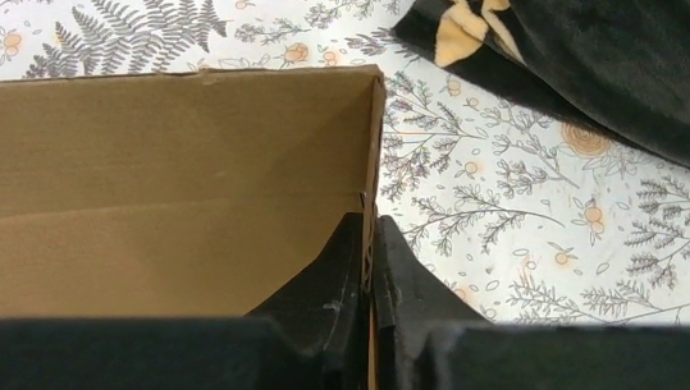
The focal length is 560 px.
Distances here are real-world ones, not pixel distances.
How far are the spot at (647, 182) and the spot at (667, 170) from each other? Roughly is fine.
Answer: ~2 cm
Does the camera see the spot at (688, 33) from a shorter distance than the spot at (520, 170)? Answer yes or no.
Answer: Yes
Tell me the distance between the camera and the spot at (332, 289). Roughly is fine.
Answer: It's 9 cm away.
